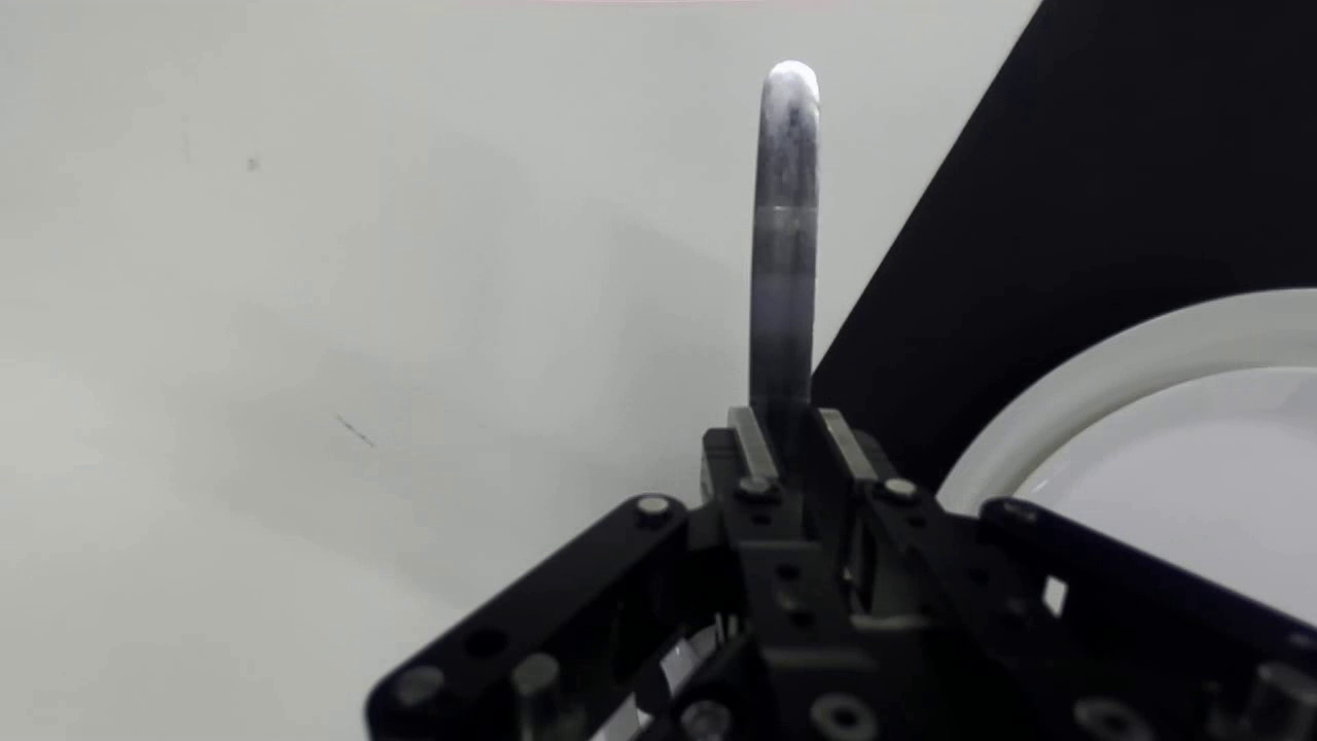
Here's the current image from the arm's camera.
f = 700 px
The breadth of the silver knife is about 0.015 m.
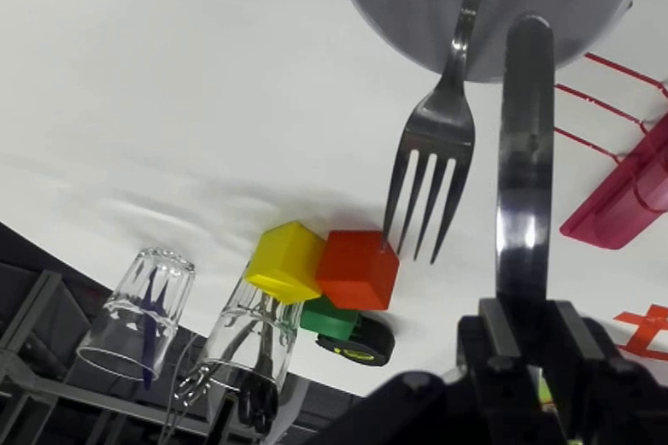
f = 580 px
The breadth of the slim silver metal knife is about 0.015 m.
